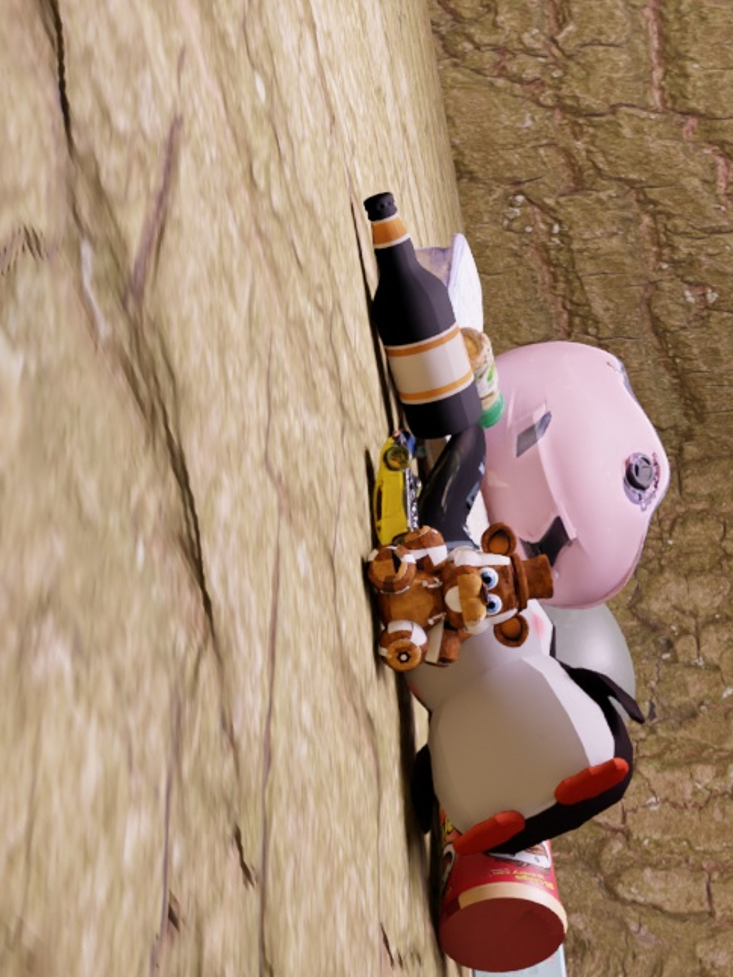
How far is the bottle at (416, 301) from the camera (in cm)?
103.4
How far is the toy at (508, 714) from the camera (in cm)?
92.4
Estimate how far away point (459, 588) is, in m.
0.808
